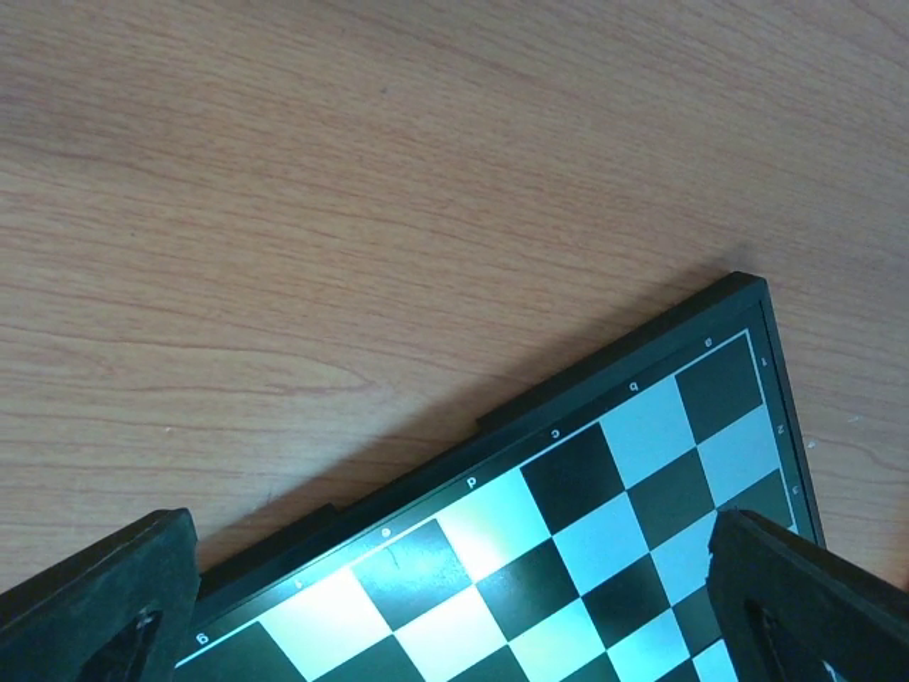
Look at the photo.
Q1. Would a 33 mm advance of the TCP along its approach vector fall short of the board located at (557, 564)?
(a) Yes (b) No
A1. (a)

Q2. Camera view: the board left or right of the gripper?
(a) left (b) right
A2. (b)

Q3. Looking at the wrist camera feed, what's the up/down separation between the board and the gripper's pointing line?
(a) down 83 mm (b) up 83 mm
A3. (a)

